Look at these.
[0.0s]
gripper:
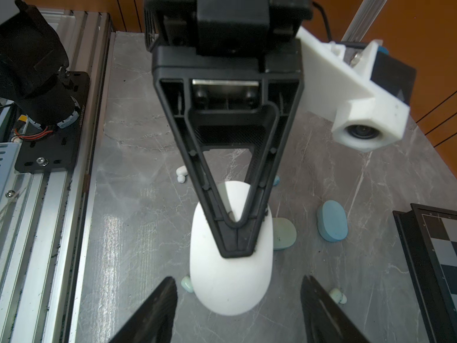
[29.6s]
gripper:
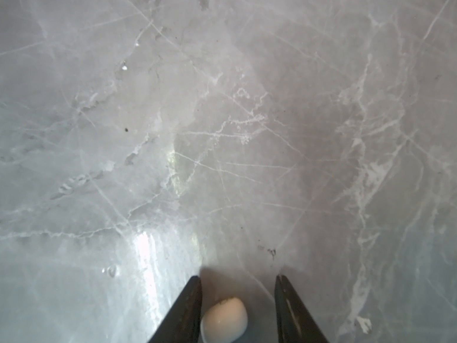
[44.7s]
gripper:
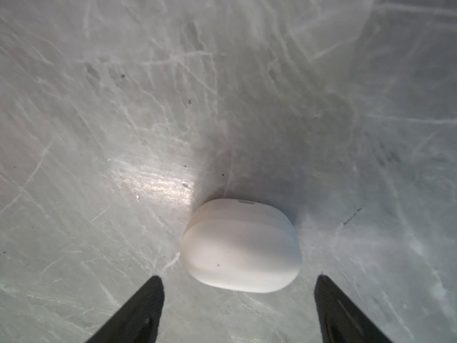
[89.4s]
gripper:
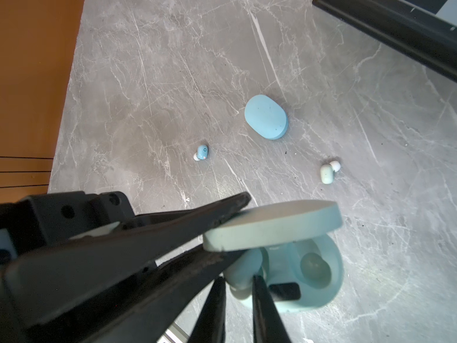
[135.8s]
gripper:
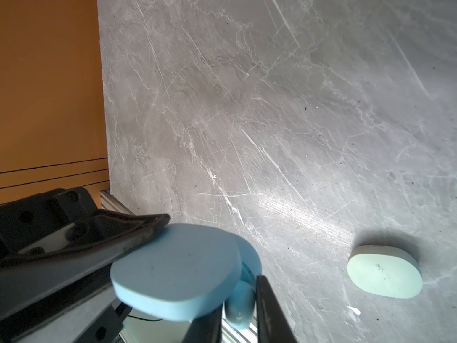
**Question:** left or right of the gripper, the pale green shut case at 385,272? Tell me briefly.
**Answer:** Going by the photo, right.

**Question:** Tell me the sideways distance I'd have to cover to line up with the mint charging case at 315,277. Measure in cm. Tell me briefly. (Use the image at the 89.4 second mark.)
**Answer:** About 3.9cm right, I think.

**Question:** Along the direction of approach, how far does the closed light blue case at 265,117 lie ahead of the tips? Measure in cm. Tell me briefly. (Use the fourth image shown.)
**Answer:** Something like 18.7cm.

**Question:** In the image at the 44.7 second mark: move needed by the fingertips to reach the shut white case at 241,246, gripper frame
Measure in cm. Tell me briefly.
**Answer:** It needs 0.2cm right, 1.8cm up and 0.5cm forward.

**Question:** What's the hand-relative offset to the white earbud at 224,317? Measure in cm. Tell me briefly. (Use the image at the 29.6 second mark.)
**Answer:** The move is 0.5cm left, 0.4cm down and 1.1cm back.

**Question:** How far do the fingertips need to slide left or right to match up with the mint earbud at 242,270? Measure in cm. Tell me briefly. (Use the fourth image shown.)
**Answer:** About 0.3cm right.

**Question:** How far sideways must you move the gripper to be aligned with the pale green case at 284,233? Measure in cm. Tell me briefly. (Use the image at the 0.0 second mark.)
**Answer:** Something like 6.8cm right.

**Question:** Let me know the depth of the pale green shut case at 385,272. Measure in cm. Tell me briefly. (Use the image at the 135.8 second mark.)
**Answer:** That's 18.6cm.

